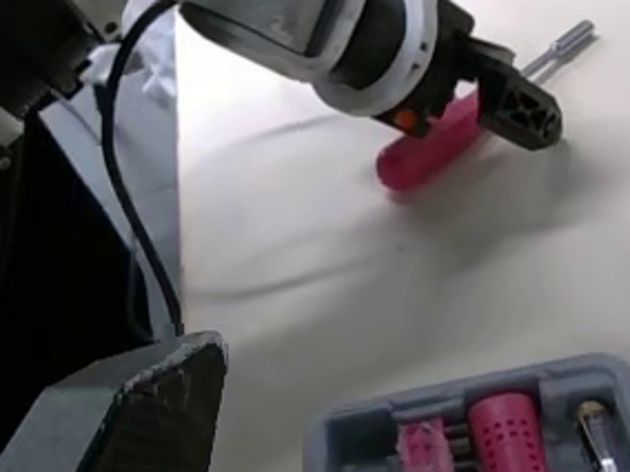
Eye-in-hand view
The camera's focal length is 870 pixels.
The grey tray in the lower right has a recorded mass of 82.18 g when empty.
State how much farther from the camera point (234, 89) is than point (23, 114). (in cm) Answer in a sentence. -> The difference in camera distance, point (234, 89) minus point (23, 114), is 23.0cm.
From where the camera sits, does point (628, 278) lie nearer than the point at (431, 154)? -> yes
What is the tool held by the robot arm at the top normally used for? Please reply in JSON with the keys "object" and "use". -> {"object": "pink-handled driver with a metal shaft", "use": "turning fasteners such as screws or nuts"}
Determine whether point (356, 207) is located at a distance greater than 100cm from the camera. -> no
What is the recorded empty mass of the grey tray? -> 82.18 g
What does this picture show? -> A robot arm's gripper is at a pink-handled hand tool above a light table, with a grey tray of pink and metal items nearby.
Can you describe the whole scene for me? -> A white and grey robot arm with a black gripper reaches over a pale tabletop and is at a pink-handled tool with a metal shaft. In the lower right is a grey tray holding pink items and metal pieces. A dark gripper part juts in at the lower left, and a black cable runs down the left side.
